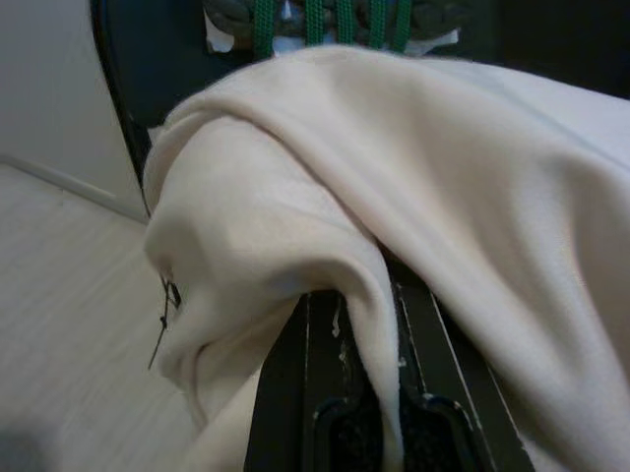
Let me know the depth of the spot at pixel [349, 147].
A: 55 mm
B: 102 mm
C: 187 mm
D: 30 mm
B
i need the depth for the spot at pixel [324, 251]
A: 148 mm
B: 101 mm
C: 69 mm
C
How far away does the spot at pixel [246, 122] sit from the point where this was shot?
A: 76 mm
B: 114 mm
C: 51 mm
B
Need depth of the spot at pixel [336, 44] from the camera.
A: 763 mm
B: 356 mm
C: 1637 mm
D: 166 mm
B
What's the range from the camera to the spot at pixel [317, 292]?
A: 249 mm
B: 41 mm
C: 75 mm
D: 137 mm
C
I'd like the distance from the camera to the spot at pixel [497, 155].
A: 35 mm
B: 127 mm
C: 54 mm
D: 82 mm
D
